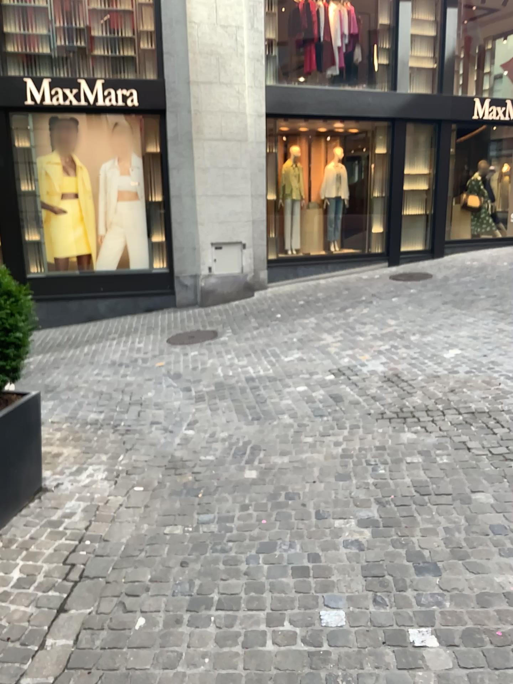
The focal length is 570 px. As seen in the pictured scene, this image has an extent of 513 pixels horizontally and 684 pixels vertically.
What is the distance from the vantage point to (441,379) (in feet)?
16.1

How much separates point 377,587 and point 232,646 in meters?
0.62

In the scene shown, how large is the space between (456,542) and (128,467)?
207cm

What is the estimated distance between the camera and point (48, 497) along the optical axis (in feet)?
10.6

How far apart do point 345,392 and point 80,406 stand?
7.39ft

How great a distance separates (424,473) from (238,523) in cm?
114

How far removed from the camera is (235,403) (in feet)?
16.0

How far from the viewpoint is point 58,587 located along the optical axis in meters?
2.45

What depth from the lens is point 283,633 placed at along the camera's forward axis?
2082mm

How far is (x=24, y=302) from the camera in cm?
301

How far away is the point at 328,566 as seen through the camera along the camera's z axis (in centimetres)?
246

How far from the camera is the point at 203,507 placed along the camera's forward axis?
310cm

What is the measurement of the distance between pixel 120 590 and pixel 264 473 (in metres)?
1.26

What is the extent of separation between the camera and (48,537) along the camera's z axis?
283 centimetres

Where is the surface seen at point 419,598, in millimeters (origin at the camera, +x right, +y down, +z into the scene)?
(630, 1014, 2193)

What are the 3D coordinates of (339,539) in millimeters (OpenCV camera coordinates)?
(391, 956, 2658)

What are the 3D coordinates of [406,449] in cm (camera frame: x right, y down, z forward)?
(96, 73, 363)
